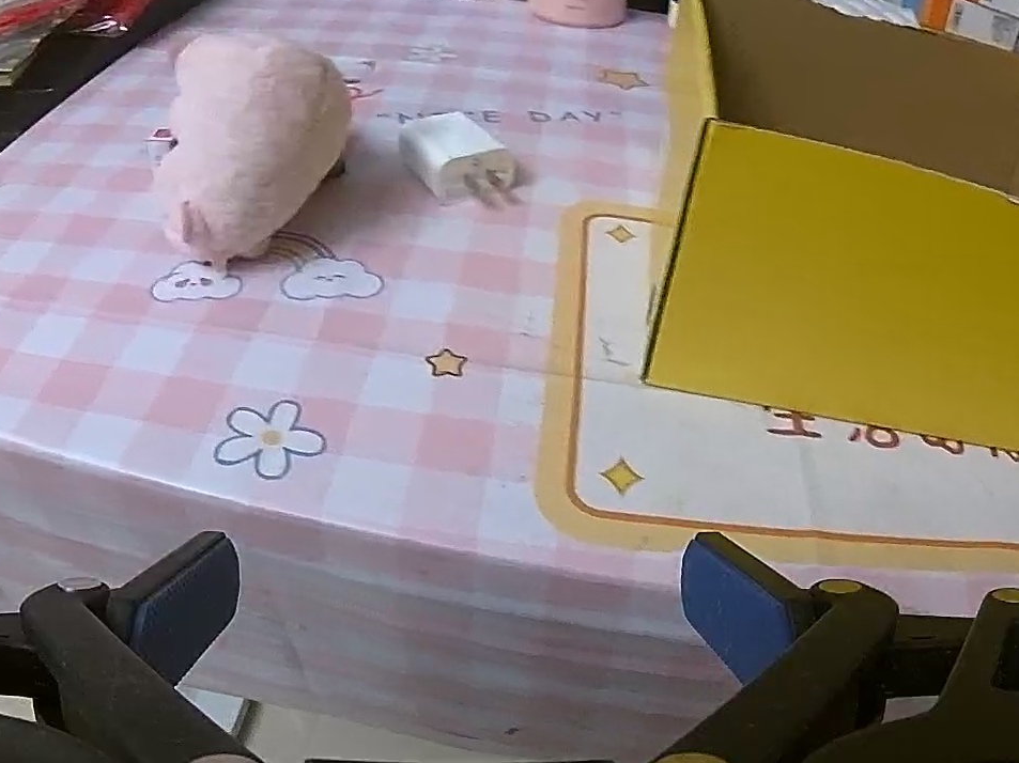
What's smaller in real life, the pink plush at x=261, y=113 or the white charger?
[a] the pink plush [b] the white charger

[b] the white charger

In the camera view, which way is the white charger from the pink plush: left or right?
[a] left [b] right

[b] right

